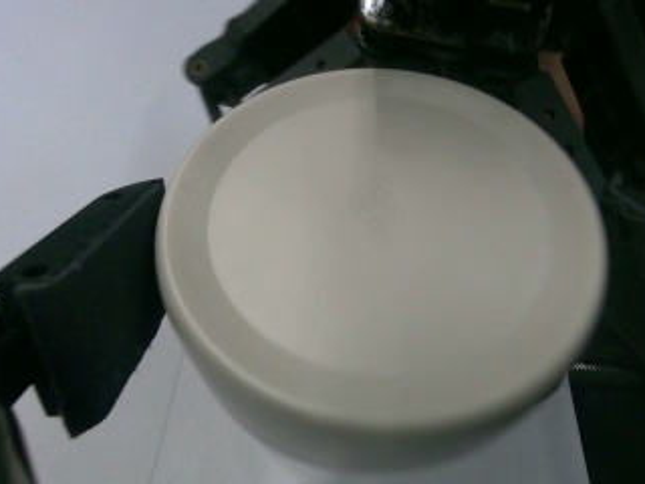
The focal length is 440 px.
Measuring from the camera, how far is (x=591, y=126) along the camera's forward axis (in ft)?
0.385

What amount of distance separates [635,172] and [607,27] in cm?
3.7

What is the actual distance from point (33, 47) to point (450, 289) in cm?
42.5

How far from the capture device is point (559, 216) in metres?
0.079

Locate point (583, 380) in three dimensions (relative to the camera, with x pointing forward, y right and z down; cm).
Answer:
(21.4, 13.4, 7.1)

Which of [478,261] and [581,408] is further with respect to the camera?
[581,408]

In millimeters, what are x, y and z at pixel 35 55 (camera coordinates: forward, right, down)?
(366, -230, -150)

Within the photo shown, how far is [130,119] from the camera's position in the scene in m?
0.326

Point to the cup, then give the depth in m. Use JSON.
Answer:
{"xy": [379, 263], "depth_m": 0.080}

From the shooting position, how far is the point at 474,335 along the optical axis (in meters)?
0.073

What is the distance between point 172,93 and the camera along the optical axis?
0.340m

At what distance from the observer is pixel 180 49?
14.50 inches

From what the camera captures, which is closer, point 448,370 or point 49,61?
point 448,370

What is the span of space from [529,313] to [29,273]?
0.082 meters

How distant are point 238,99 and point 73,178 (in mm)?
211

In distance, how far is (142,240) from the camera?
86 millimetres

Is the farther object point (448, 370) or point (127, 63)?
point (127, 63)

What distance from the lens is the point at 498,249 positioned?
0.078 meters
